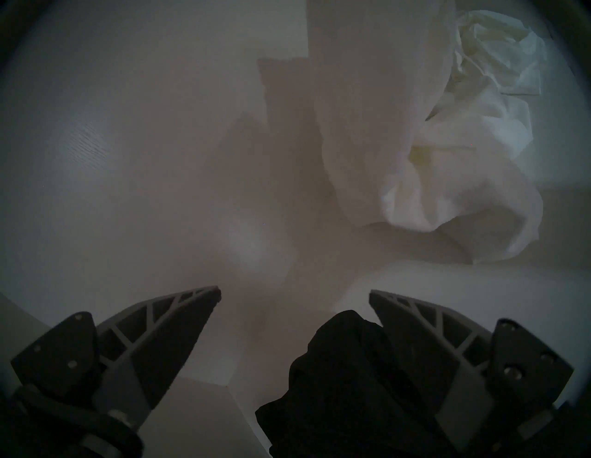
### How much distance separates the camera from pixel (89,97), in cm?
Around 26.0 cm

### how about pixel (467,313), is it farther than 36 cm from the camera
Nope

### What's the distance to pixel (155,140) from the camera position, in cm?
Around 32.5 cm

